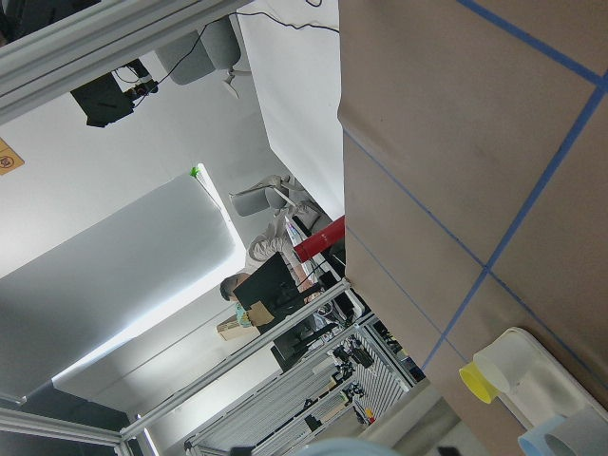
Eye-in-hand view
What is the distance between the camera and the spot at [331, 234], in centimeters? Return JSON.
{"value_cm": 150.5}
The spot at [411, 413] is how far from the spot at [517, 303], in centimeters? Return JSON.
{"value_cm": 132.9}
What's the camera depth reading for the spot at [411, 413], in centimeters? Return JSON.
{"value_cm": 185.6}
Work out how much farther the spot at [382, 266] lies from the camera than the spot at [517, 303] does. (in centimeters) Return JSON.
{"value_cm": 47.5}
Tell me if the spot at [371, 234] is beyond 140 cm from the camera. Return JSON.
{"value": false}
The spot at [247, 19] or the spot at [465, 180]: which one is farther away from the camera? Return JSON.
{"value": "spot at [247, 19]"}
